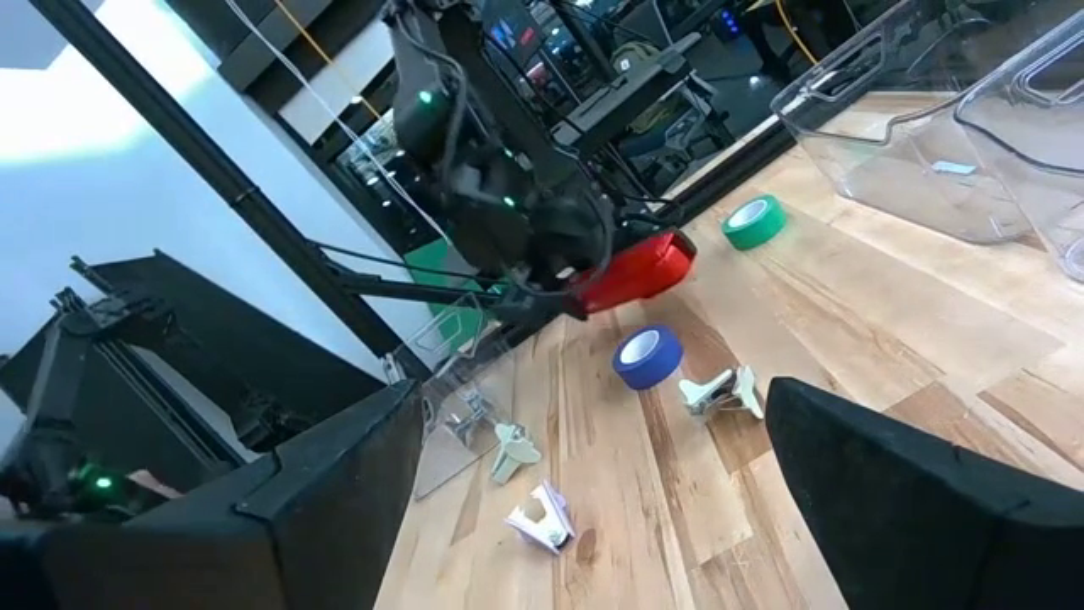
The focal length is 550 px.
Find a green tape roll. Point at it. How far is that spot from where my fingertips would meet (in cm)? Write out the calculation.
Where the fingertips would meet: pixel (607, 399), depth ≈ 10.9 cm
Green tape roll: pixel (754, 222), depth ≈ 55.0 cm
Ahead = object depth - fingertip depth = 55.0 - 10.9 = 44.1 cm
Right of the fingertips ≈ 18.9 cm
Down from the fingertips ≈ -10.0 cm
Straight-line distance = √(ahead² + right² + down²) = √(44.1² + 18.9² + (-10.0)²) = 49.0 cm
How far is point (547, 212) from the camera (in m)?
0.507
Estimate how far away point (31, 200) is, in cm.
265.3
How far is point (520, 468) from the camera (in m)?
0.519
